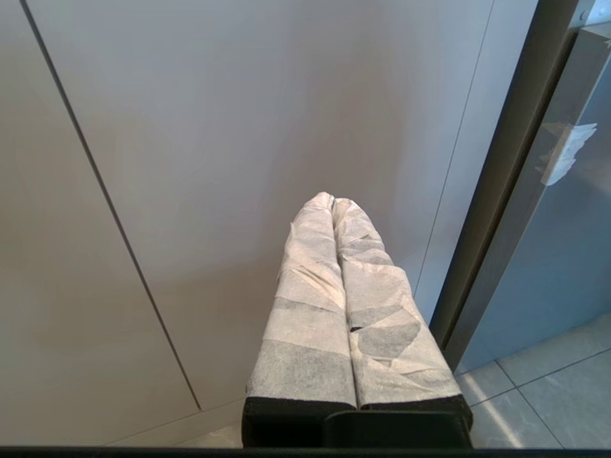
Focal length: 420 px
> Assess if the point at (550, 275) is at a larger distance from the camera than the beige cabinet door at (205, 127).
Yep
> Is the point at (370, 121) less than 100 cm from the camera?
Yep
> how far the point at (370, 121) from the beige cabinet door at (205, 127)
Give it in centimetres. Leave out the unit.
20.0
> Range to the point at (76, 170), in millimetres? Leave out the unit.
403
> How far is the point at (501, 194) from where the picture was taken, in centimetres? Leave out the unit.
68.3
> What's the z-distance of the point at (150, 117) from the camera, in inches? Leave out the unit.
15.7
